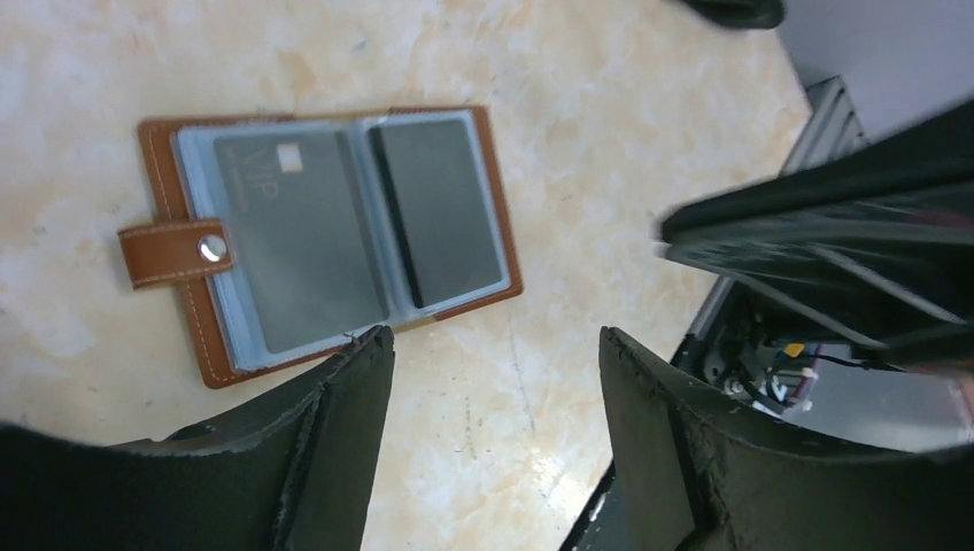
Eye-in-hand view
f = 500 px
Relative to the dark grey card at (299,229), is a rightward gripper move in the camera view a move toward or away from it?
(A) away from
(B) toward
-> (A)
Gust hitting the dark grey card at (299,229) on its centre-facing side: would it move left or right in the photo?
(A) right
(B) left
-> (B)
